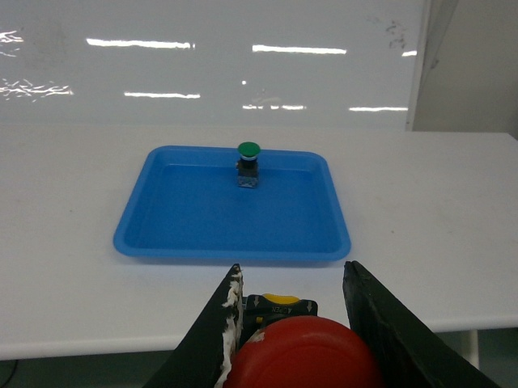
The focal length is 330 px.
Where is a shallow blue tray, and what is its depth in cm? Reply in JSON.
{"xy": [195, 243], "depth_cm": 47.6}
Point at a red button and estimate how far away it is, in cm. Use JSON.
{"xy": [300, 353], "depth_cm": 7.1}
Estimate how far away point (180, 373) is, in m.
0.060
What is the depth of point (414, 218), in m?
0.566
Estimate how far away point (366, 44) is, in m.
0.743
